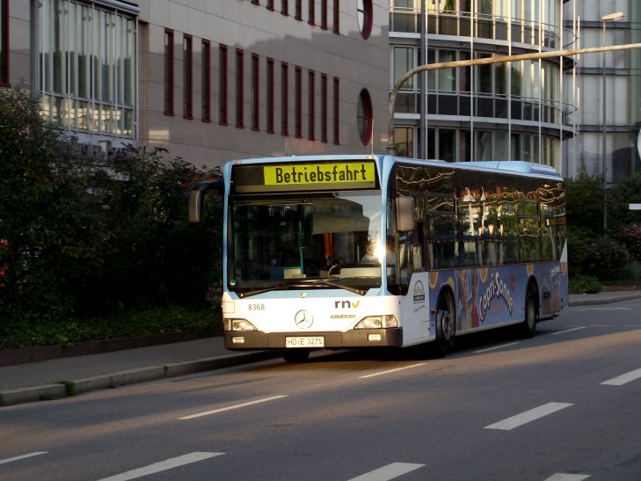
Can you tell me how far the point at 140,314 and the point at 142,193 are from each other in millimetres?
2679

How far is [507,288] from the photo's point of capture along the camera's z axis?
2502 centimetres

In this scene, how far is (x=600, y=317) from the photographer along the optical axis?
109 ft

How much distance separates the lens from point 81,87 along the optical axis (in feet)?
114

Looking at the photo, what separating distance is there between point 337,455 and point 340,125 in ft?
124

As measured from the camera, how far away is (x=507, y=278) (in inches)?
986

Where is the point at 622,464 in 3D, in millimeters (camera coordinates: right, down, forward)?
(2440, 1809, 10713)

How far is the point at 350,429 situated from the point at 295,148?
108ft

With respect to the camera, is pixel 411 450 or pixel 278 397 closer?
pixel 411 450

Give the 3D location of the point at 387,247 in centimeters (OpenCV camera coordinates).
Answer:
(96, 10, 1923)

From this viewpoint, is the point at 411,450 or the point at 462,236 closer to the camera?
the point at 411,450

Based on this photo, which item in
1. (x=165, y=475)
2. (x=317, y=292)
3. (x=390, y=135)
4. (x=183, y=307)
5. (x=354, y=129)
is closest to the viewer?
(x=165, y=475)

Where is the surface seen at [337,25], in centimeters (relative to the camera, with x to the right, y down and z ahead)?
(60, -774, 4807)

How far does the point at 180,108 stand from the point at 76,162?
51.5 ft

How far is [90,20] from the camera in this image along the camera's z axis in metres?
34.8

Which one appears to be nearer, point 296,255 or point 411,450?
point 411,450

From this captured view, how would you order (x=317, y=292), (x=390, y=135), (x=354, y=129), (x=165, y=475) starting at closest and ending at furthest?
1. (x=165, y=475)
2. (x=317, y=292)
3. (x=390, y=135)
4. (x=354, y=129)

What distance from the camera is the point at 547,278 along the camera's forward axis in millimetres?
27848

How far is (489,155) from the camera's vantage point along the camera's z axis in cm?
6469

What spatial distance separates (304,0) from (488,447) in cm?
3528

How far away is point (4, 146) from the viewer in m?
21.9

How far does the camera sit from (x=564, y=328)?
95.5ft

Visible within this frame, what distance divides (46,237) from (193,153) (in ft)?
56.9
